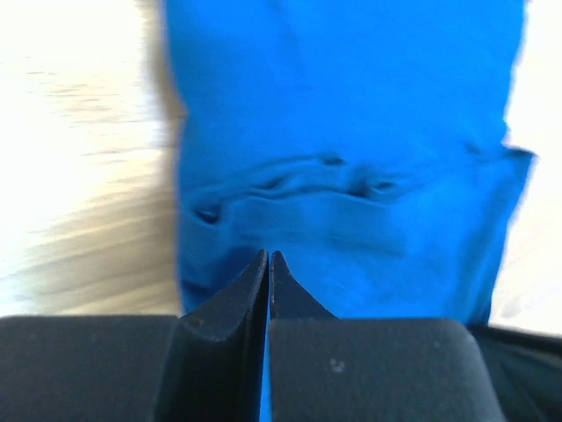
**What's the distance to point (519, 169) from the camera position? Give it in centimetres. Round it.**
23 centimetres.

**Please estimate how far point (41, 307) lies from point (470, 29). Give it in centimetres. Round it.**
Somewhere around 25 centimetres.

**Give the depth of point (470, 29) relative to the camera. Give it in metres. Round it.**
0.19 metres from the camera.

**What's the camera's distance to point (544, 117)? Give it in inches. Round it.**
Its depth is about 10 inches.

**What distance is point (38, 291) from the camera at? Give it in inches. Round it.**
The depth is 5 inches.

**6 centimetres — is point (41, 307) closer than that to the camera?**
Nope

